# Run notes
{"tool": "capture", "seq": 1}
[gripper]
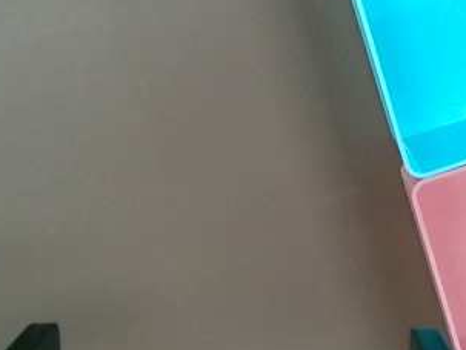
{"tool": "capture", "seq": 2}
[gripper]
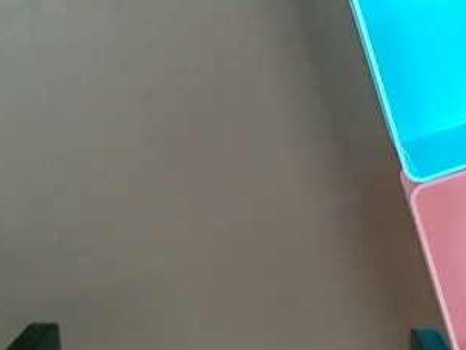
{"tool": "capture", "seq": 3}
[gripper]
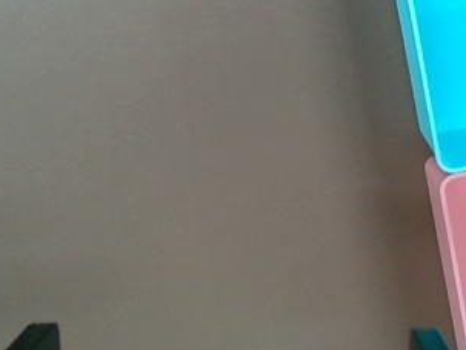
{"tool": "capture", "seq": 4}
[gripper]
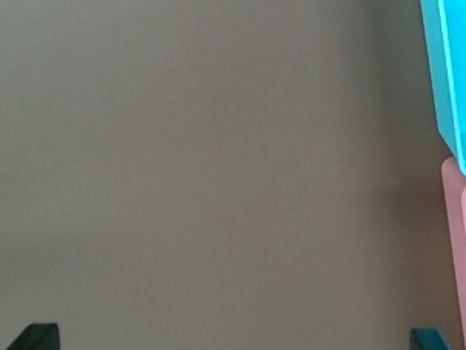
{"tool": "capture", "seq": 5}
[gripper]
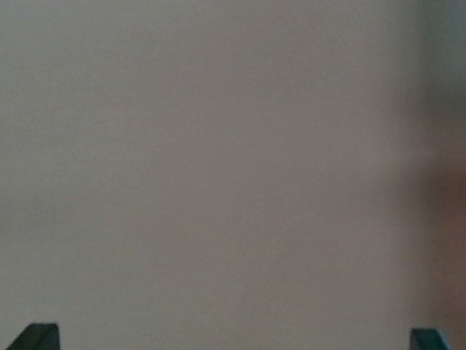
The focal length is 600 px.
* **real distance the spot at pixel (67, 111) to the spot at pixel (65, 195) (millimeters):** 86
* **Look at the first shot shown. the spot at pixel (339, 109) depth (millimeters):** 564
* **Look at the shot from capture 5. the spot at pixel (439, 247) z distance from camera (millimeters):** 597
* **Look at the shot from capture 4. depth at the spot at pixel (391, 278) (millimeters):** 605
